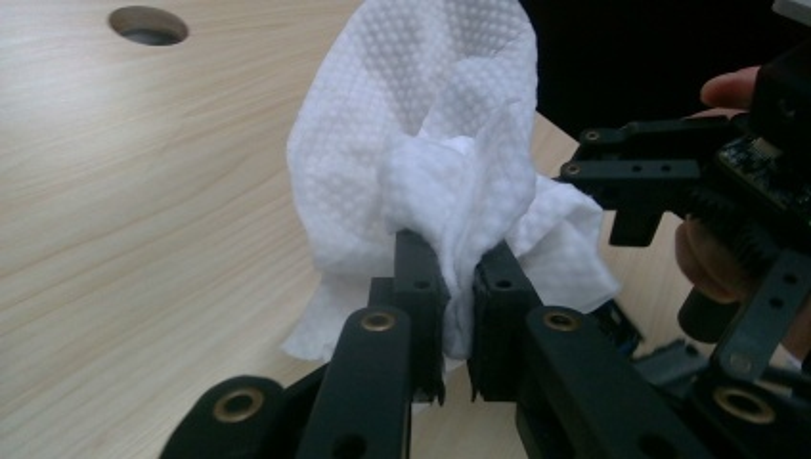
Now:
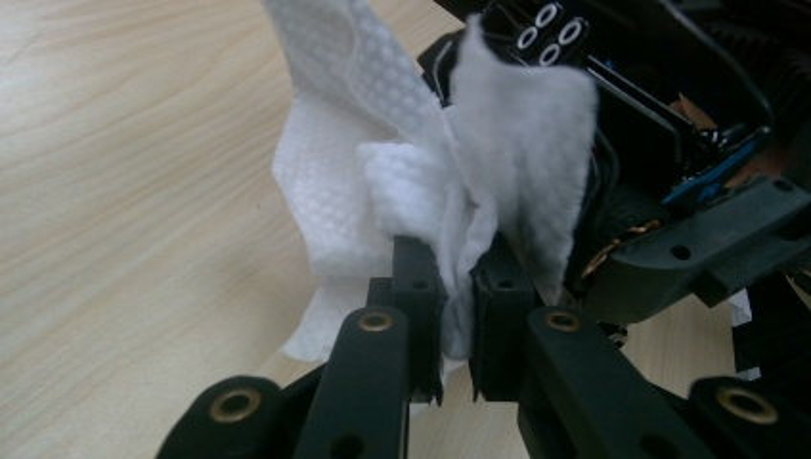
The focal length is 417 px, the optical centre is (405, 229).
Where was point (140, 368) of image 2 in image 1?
hidden
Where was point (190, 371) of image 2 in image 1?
hidden
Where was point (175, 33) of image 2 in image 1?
[277, 122]
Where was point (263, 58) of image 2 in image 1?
hidden
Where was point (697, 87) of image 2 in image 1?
moved
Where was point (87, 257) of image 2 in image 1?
[206, 314]
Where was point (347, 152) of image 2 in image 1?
hidden
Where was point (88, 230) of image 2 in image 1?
[208, 292]
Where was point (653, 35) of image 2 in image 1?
moved
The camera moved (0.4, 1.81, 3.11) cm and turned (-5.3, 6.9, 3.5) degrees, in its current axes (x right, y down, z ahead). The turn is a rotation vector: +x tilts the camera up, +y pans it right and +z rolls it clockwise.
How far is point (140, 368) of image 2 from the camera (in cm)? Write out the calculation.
Match in image 1: hidden, so can't triangulate
Depth by eye ≈ 13.8 cm
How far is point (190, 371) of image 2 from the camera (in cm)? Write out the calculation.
Match in image 1: hidden, so can't triangulate
Depth by eye ≈ 14.3 cm
